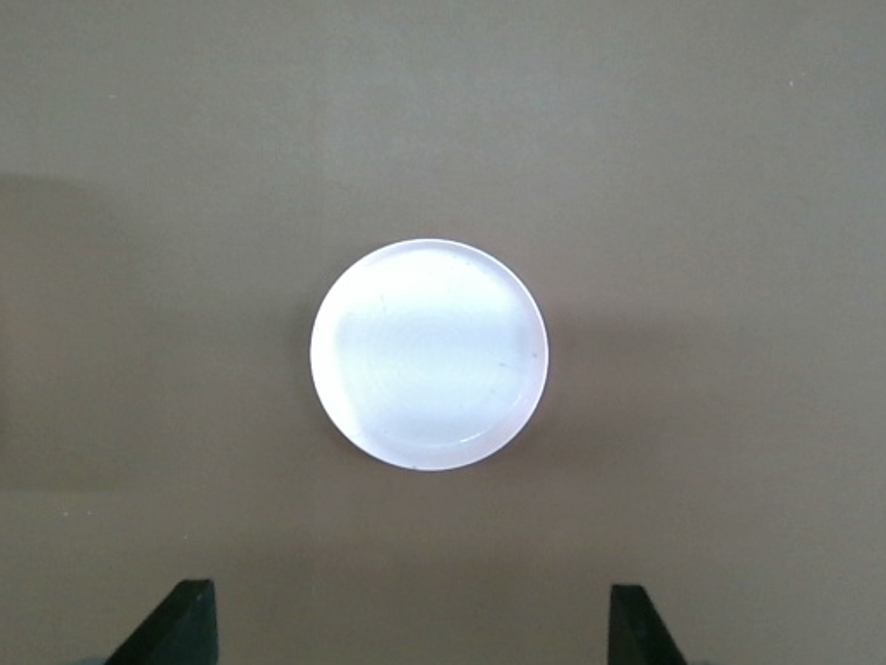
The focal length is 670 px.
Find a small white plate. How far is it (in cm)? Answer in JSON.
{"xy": [428, 343], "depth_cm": 53.7}
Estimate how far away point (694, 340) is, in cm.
54.0
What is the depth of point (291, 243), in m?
0.523
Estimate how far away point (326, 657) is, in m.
0.602
